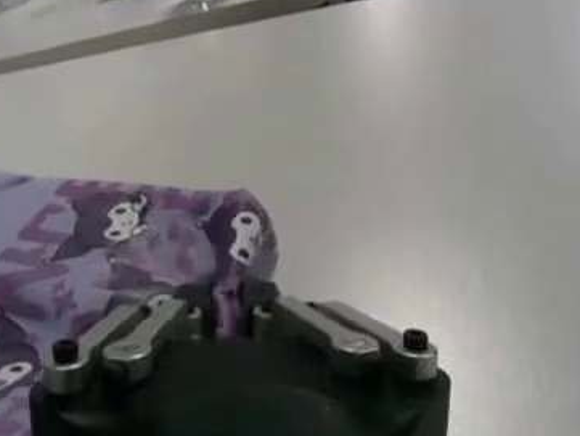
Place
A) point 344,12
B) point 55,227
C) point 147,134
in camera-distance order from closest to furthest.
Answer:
point 55,227 < point 147,134 < point 344,12

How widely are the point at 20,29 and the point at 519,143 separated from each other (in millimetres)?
688

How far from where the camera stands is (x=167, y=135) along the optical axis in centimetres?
36.0

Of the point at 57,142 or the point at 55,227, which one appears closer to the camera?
the point at 55,227

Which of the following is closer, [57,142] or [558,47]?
[558,47]

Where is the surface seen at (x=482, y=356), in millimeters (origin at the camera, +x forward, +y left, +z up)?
(189, -65, -47)

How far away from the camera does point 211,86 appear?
40.6 cm

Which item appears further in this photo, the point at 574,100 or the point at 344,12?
the point at 344,12

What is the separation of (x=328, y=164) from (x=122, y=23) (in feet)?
1.374

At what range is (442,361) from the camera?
191mm

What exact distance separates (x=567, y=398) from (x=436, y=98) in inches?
7.60

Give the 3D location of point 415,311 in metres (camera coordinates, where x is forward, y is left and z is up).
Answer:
(0.208, -0.047, -0.035)

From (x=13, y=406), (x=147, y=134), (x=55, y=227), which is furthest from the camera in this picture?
(x=147, y=134)

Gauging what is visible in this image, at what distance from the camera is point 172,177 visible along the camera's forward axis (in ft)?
1.043

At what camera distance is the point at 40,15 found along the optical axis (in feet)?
2.404

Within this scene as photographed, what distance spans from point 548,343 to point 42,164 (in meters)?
0.333

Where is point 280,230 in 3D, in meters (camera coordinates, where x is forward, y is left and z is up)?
(0.260, 0.005, -0.006)

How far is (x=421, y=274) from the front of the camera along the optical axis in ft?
0.726

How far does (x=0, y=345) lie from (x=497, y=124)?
0.271m

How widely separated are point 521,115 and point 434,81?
0.064 meters

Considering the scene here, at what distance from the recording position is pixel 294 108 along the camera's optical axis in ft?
1.146

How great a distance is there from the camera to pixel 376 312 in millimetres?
211

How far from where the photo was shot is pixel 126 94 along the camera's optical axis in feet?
1.425
